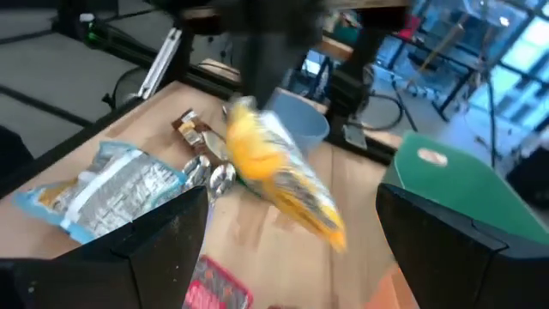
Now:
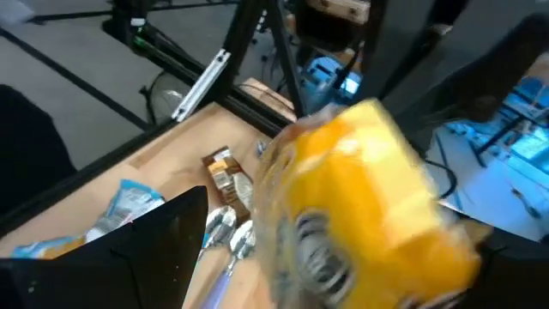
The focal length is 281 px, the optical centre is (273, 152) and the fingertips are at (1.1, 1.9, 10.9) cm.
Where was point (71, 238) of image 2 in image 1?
[65, 179]
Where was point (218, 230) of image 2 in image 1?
[196, 171]
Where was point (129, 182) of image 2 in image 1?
[108, 143]
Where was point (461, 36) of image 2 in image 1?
out of view
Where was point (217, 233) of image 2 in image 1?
[196, 173]
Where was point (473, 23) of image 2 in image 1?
out of view
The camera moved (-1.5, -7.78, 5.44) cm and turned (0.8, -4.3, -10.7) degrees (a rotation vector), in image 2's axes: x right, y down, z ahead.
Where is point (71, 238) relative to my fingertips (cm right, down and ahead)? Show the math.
In image 1: (65, 179)
Lens distortion: small
Without the rotation = (65, 179) rotated by (-0.8, 4.3, 10.7) degrees = (94, 146)
Disparity in y = 146 − 238 = -92 px
Pixels from centre = 146 − 152 = -6 px
Depth = (focal length × move down − pixels from centre × move ahead) ÷ disparity = (281 × (-7.78) − (-6) × 5.44) ÷ (-92) = (-2186.18 − (-32.64)) ÷ (-92) = -2153.54 ÷ (-92) = 23.4 cm
Right of the camera ≈ -17.0 cm
Down from the camera ≈ 7.3 cm
From the fingertips = (right, down, depth) − fingertips = (-17.0, 7.3, 23.4) − (1.1, 1.9, 10.9) = (-18.1, 5.4, 12.5) cm
Would closing now pinch that exact spot? no
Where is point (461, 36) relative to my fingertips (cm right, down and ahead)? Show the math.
In image 1: out of view, so can't triangulate
Estimated depth ≈ 10.4 cm
Right of the camera ≈ 7.1 cm
Down from the camera ≈ -4.4 cm
From the fingertips = (right, down, depth) − fingertips = (7.1, -4.4, 10.4) − (1.1, 1.9, 10.9) = (6.0, -6.3, -0.5) cm
Would closing now pinch that exact spot? no
